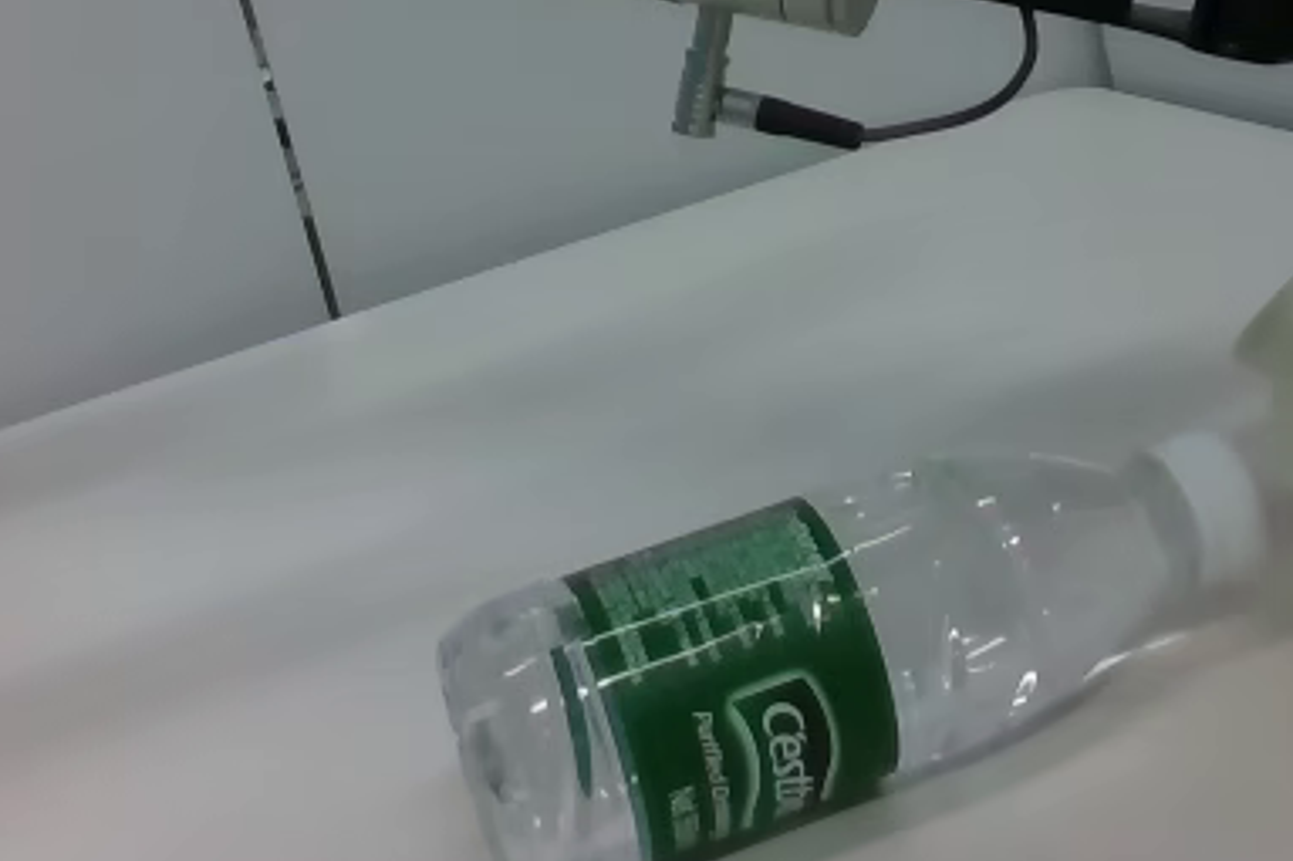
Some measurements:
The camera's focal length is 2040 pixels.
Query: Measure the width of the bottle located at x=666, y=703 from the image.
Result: Somewhere near 58 millimetres.
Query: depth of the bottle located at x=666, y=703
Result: Approximately 395 millimetres.
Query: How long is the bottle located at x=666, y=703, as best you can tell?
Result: Roughly 179 millimetres at its longest.
